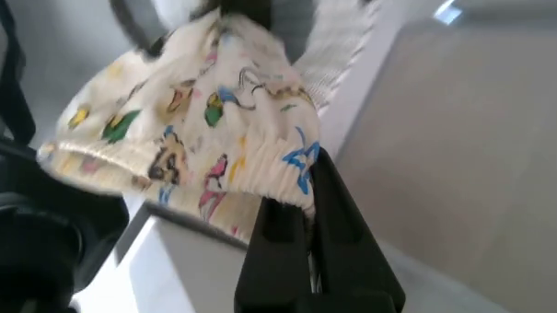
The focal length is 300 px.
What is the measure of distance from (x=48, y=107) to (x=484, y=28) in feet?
4.218

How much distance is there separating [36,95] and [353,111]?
0.971 meters

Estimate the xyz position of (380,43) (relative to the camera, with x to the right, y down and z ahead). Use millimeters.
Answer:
(392, -433, 1148)

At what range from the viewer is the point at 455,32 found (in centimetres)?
105.1

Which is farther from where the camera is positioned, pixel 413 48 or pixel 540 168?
pixel 413 48

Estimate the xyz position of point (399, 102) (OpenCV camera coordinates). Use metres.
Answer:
(0.432, -0.193, 1.074)

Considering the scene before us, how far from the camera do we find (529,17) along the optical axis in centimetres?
110.8

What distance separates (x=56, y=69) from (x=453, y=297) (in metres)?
1.077

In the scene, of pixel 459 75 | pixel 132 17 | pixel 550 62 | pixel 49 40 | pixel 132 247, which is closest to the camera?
pixel 132 17

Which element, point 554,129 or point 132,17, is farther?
point 554,129

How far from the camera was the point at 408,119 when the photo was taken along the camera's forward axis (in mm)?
1031

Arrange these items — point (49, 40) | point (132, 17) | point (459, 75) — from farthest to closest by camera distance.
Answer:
point (459, 75) > point (49, 40) > point (132, 17)

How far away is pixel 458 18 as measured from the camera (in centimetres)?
126.6

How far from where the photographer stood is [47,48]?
0.605 metres

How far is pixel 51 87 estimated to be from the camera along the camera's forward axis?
2.052ft

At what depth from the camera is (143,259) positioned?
68.6 cm

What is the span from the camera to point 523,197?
74.4 centimetres

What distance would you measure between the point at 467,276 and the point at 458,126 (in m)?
0.436

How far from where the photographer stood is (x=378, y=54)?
115.9 cm

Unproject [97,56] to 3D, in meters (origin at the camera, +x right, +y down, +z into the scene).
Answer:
(-0.406, -0.223, 0.654)

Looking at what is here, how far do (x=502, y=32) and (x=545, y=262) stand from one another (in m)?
0.708

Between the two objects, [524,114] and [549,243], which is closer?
[549,243]

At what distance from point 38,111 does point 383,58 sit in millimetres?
1116
